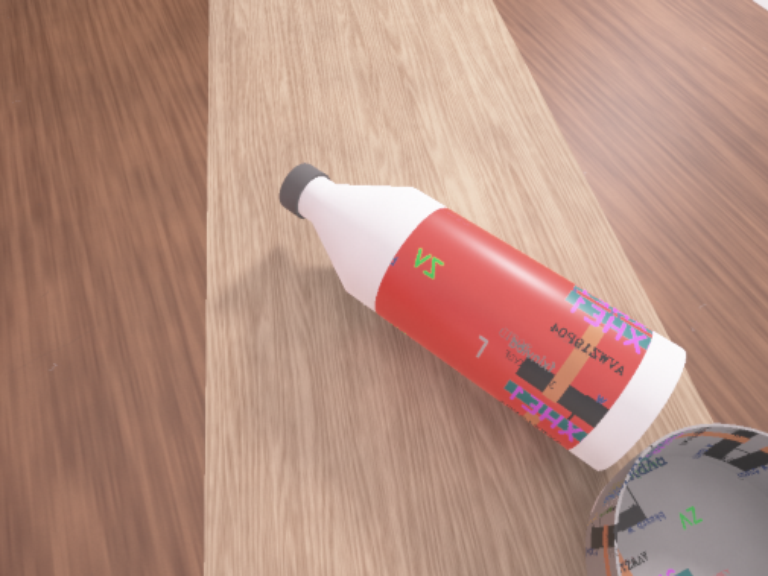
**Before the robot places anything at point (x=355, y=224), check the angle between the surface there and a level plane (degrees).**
39°

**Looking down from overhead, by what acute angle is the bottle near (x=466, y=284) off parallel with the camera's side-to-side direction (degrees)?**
39°

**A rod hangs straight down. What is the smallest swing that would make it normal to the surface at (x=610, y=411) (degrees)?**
42°

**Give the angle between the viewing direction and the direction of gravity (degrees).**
31°

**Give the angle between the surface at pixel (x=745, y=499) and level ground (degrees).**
0°

